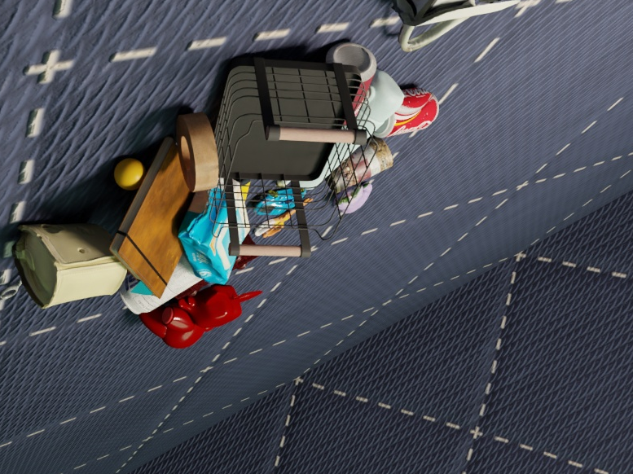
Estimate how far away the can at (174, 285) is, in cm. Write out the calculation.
Edge pixels: (125, 307), (192, 268)
Actual span ≈ 12.8 cm
Span in pixels = sqrt((192 - 125)^2 + (307 - 268)^2) = 78 px
Focal length ≈ 750 px
Distance from the camera = focal length * actual span / span in pixels = 750 * 12.8 / 78 = 123.1 cm
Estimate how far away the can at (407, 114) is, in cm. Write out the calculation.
Edge pixels: (417, 87), (384, 137)
Actual span ≈ 9.0 cm
Span in pixels = sqrt((417 - 384)^2 + (137 - 87)^2) = 60 px
Distance from the camera = focal length * actual span / span in pixels = 750 * 9.0 / 60 = 112.5 cm
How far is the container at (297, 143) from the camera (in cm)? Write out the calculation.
Edge pixels: (290, 61), (290, 257)
Actual span ≈ 23.7 cm
Span in pixels = 257 - 61 = 196 px
Distance from the camera = focal length * actual span / span in pixels = 750 * 23.7 / 196 = 90.7 cm
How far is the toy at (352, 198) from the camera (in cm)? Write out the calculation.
Edge pixels: (336, 204), (372, 191)
Actual span ≈ 7.1 cm
Span in pixels = sqrt((372 - 336)^2 + (204 - 191)^2) = 38 px
Distance from the camera = focal length * actual span / span in pixels = 750 * 7.1 / 38 = 140.1 cm
